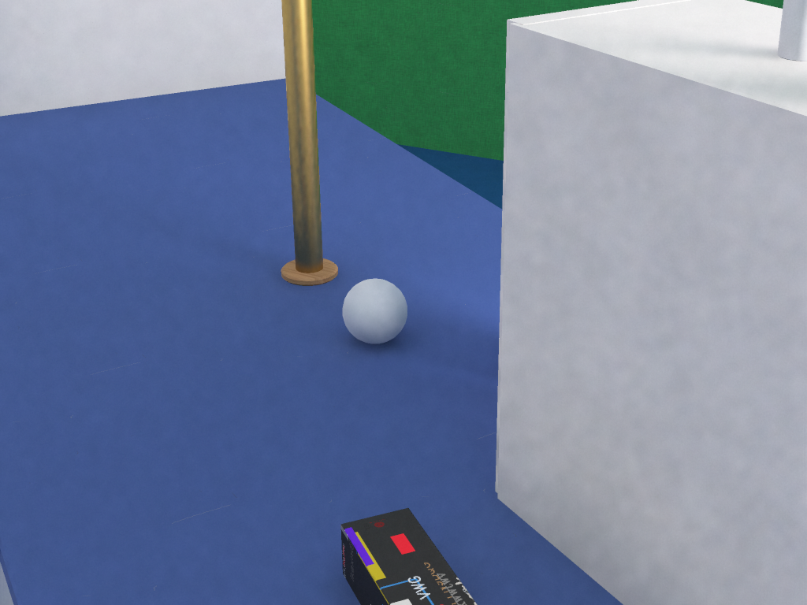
the depth at the ball at (374,311)? Use m. A rough figure will do.
Answer: 1.03m.
Which of point (587,535) and point (328,324) is at the greater distance from the camera?
Answer: Point (328,324).
What is the true 3D distance from point (328,324) to the ball at (374,311)? Use m. A rough figure will do.
Answer: 0.08m.
